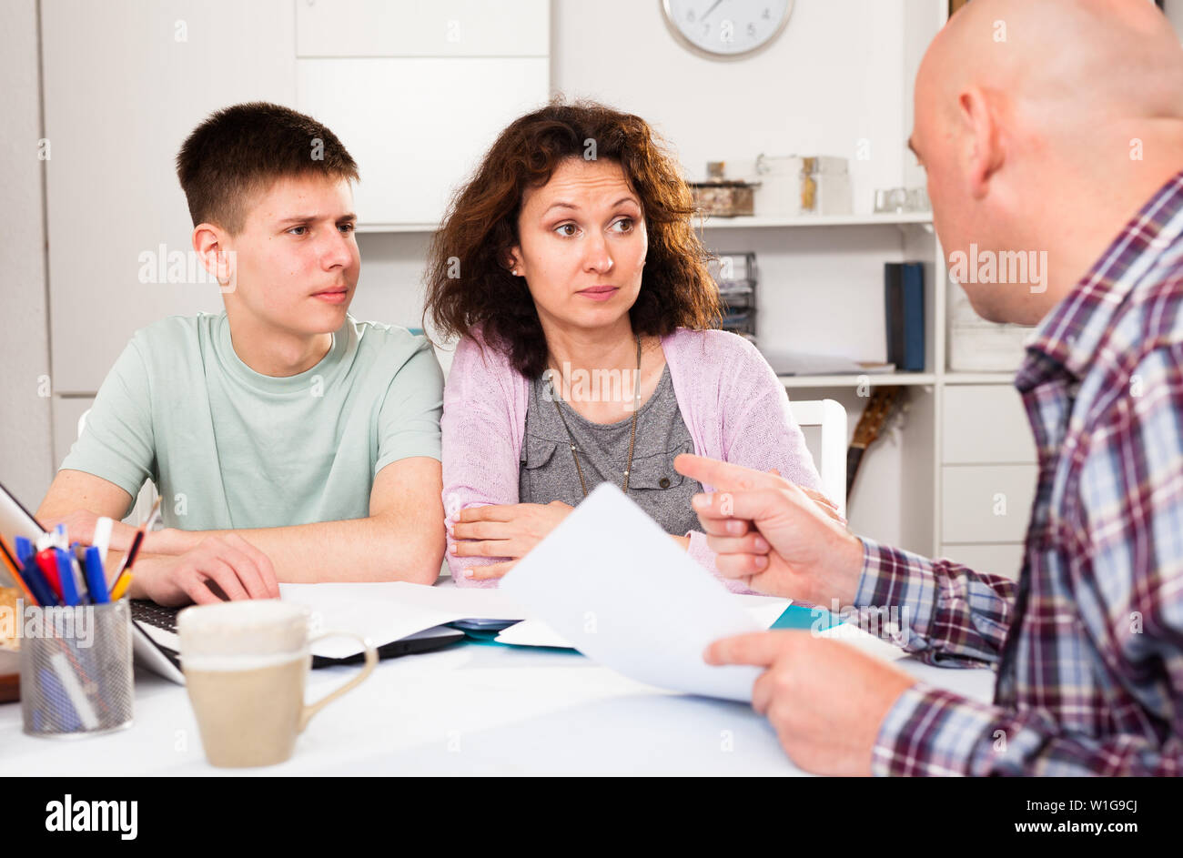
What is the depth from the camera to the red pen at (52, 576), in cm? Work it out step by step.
Edge pixels: (51, 547), (59, 604)
True size across the view ≈ 3.9 cm
Size in the image = √((59 - 51)² + (604 - 547)²) = 58 px
Focal length ≈ 1080 px
Distance from the camera = focal length · true size / size in the image = 1080 · 3.9 / 58 = 72.6 cm
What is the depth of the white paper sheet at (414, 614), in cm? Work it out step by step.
Edge pixels: (310, 617), (522, 617)
True size across the view ≈ 20.9 cm
Size in the image = 522 - 310 = 212 px
Distance from the camera = focal length · true size / size in the image = 1080 · 20.9 / 212 = 106.5 cm
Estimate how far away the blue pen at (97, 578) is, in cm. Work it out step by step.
Edge pixels: (87, 546), (101, 604)
True size across the view ≈ 4.0 cm
Size in the image = √((101 - 87)² + (604 - 546)²) = 60 px
Distance from the camera = focal length · true size / size in the image = 1080 · 4.0 / 60 = 72.0 cm
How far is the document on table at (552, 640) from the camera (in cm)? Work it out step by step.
Edge pixels: (496, 636), (787, 607)
True size across the view ≈ 26.2 cm
Size in the image = √((787 - 496)² + (636 - 607)²) = 292 px
Distance from the camera = focal length · true size / size in the image = 1080 · 26.2 / 292 = 96.9 cm
